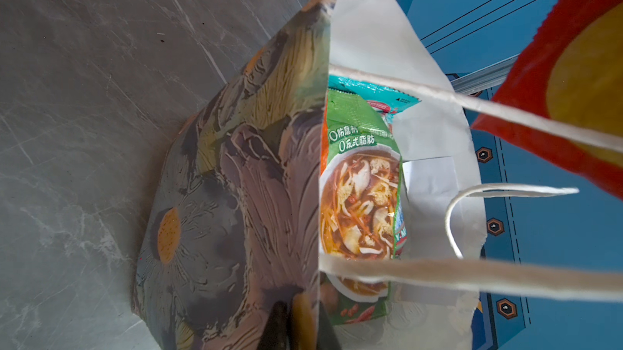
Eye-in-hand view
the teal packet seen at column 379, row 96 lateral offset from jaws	Right by 0.059 m.
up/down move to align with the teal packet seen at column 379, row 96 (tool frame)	Up by 0.047 m.
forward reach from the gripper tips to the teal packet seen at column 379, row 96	0.129 m.
